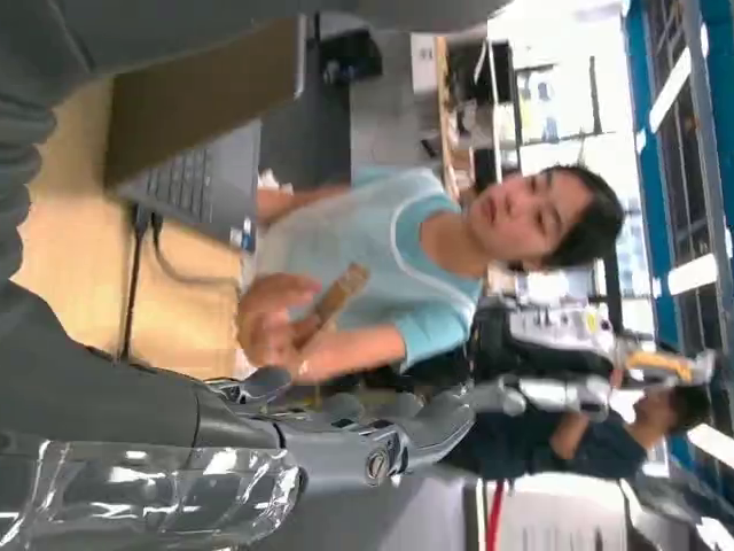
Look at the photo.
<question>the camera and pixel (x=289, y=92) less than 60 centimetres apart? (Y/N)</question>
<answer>Y.</answer>
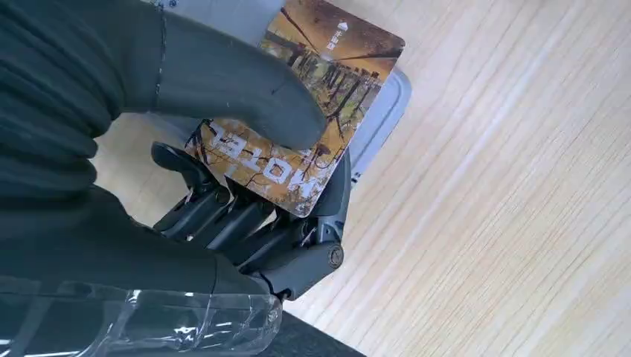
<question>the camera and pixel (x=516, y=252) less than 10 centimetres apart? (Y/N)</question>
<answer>N.</answer>
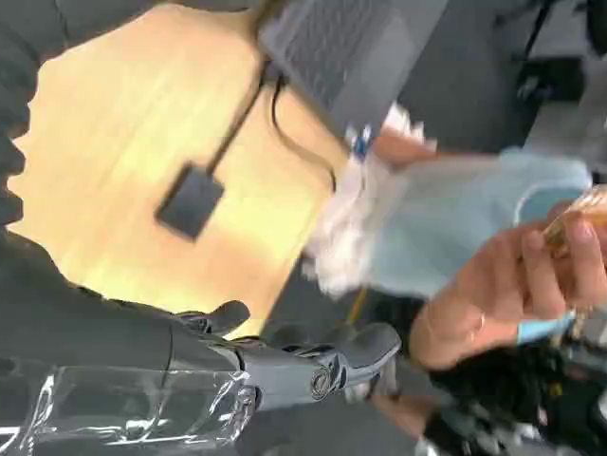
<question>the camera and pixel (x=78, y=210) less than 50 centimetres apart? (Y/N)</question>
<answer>Y.</answer>
